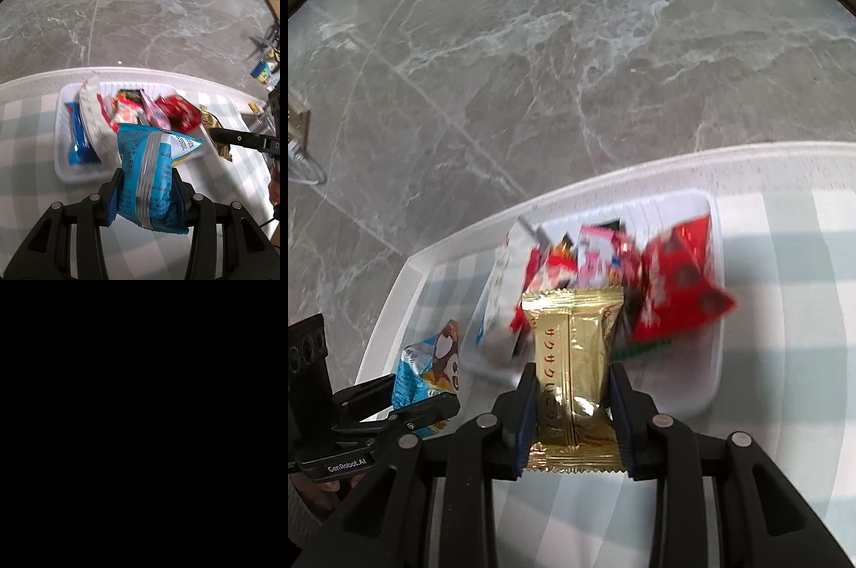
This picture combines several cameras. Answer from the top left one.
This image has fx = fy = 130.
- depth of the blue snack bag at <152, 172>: 9.1 cm
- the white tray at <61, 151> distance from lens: 19.7 cm
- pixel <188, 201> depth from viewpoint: 7.3 cm
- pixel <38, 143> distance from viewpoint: 21.0 cm
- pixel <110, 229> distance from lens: 17.5 cm
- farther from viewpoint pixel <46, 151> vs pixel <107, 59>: pixel <107, 59>
